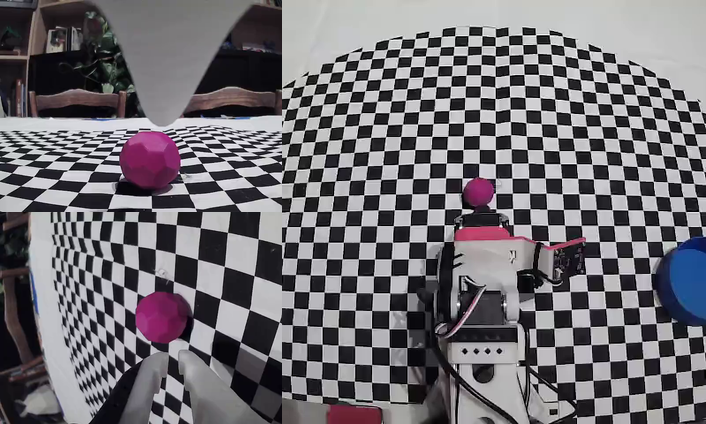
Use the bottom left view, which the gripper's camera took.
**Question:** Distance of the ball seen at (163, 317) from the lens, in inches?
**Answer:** Estimated at 5.7 in.

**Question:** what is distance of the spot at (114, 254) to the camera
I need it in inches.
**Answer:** About 8.4 in.

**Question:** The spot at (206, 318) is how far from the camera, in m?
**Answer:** Estimated at 0.153 m.

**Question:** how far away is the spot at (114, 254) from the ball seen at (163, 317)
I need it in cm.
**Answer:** Best guess: 9.9 cm.

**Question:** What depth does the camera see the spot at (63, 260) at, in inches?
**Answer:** It's roughly 12.7 in from the lens.

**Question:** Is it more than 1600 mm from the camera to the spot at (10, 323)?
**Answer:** No.

